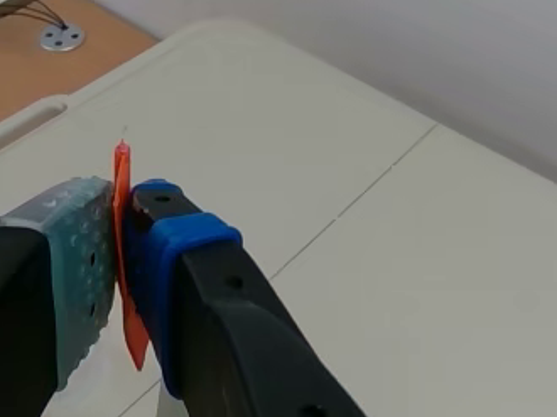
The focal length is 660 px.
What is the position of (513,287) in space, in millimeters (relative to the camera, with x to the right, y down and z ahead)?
(169, 57, 508)

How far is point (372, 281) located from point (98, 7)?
0.788 meters

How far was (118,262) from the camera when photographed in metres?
0.127

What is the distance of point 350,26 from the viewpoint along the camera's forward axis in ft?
2.544

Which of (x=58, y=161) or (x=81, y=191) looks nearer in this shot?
(x=81, y=191)

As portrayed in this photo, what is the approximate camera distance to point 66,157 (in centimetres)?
55.2

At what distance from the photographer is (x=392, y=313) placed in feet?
1.586

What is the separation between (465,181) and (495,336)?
5.69 inches

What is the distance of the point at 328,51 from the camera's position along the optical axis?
0.818m

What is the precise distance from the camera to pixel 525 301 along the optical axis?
0.501 meters

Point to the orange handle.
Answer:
(129, 294)

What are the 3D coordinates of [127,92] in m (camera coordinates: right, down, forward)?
(-0.143, -0.111, 0.613)

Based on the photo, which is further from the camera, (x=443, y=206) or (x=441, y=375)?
(x=443, y=206)

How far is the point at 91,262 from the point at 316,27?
73.3 centimetres

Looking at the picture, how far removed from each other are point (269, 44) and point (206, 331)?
2.025 ft

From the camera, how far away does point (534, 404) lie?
17.68 inches

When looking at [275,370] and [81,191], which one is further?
[81,191]

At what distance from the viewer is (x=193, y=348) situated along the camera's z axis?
0.095 metres
